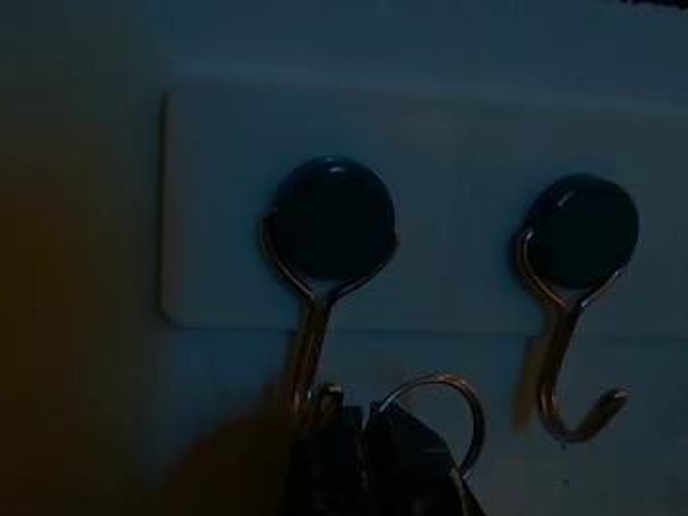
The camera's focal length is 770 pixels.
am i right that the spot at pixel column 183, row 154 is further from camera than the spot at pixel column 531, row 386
No

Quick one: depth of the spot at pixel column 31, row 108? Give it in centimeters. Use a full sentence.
From the viewpoint of this photo, the spot at pixel column 31, row 108 is 9.5 cm away.

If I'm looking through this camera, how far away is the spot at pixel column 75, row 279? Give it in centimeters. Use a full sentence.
The camera depth at the spot at pixel column 75, row 279 is 10.0 cm.

